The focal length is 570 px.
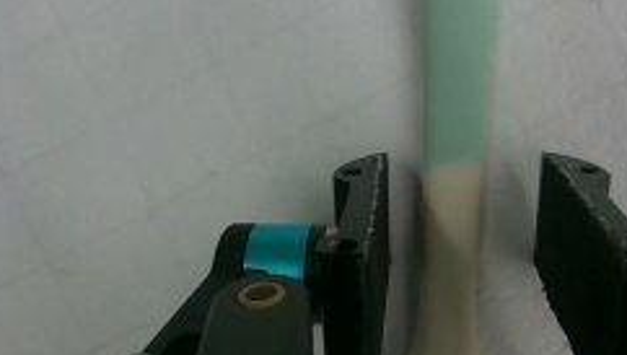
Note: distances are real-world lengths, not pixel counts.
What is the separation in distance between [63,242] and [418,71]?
7.8 centimetres

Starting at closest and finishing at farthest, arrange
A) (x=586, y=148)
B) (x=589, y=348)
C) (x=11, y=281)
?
1. (x=589, y=348)
2. (x=586, y=148)
3. (x=11, y=281)

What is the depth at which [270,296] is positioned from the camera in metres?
0.07

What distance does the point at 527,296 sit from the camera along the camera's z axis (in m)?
0.10

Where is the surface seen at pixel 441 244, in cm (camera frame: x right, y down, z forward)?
(2.5, 1.3, 10.5)

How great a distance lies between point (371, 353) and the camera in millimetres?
73

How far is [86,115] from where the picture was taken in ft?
0.39

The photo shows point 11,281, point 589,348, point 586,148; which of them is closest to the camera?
point 589,348

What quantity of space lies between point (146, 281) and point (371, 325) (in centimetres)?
6.0

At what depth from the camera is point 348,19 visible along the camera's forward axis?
0.11 meters

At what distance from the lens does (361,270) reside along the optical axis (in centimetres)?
6.7

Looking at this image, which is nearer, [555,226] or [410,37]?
[555,226]

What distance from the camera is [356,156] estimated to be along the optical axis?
0.11 m

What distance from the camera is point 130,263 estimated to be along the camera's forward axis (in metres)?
0.12

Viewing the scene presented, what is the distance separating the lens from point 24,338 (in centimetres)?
12.3

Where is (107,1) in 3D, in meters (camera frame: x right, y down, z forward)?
(-0.039, -0.035, 0.118)

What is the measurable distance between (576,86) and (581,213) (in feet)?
0.13

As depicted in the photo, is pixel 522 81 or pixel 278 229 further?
pixel 522 81

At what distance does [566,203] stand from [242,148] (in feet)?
0.21

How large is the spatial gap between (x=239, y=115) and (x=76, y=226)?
0.04 m

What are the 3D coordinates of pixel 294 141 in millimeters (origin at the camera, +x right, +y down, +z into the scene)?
(-3, -7, 112)
